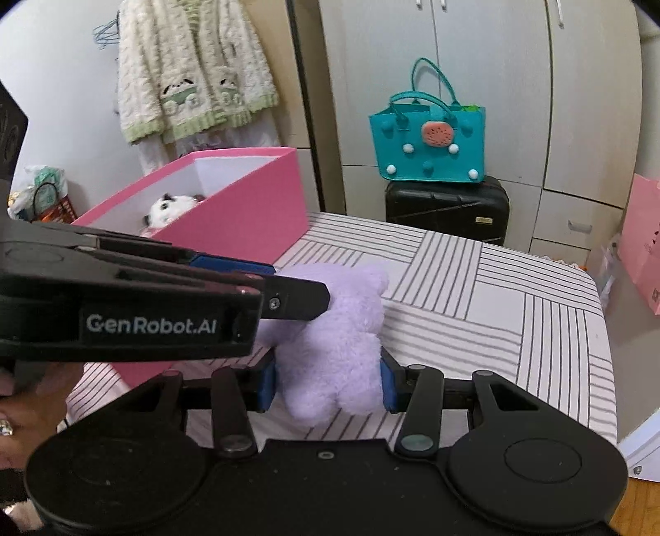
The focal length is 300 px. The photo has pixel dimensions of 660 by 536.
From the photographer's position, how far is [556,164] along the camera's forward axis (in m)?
0.705

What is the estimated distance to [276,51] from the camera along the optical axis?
3.024 ft

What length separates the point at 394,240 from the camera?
1.174 feet

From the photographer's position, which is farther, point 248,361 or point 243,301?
point 248,361

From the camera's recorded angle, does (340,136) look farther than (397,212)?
Yes

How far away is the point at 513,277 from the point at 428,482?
303 millimetres

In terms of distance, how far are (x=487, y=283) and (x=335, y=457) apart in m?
0.281

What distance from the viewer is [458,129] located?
0.654 m

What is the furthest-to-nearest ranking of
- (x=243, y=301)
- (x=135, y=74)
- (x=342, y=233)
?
(x=135, y=74) → (x=342, y=233) → (x=243, y=301)

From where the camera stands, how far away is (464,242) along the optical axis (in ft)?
1.115

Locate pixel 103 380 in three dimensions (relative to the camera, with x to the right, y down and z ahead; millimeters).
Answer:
(-219, 93, 235)

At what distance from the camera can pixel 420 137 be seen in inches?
27.97

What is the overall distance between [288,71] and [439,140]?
27.37 inches

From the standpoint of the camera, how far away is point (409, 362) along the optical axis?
0.226 meters

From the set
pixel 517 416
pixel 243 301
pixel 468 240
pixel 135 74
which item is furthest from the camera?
pixel 135 74

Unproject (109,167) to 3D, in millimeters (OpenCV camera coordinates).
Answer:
(-1047, -575, 1144)

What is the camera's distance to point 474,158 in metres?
0.686

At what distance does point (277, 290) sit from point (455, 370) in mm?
164

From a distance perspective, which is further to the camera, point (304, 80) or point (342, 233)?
point (304, 80)

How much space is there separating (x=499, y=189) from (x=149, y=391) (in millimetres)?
898

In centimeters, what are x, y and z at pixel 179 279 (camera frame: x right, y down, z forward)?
(-3.7, -0.2, 7.3)

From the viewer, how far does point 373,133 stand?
74.7cm
